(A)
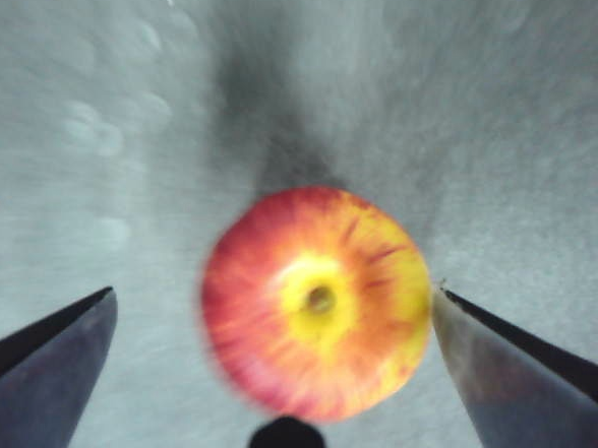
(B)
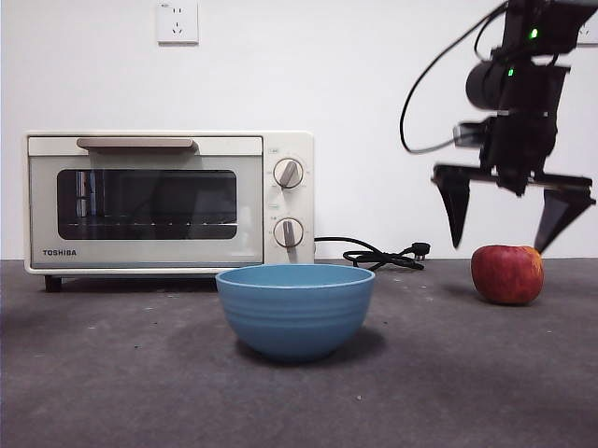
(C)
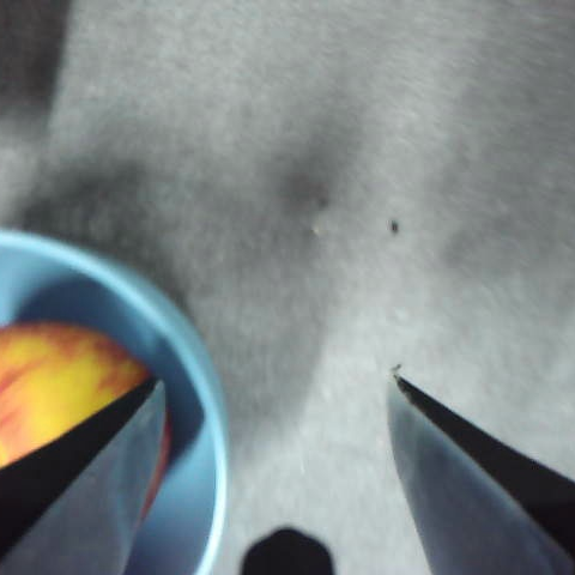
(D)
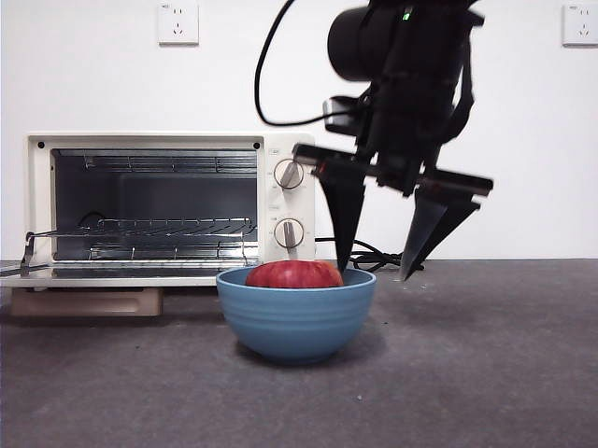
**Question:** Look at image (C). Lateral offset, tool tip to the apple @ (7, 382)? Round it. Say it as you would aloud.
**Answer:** Left: seven centimetres

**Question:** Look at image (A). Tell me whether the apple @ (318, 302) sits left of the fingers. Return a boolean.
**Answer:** False

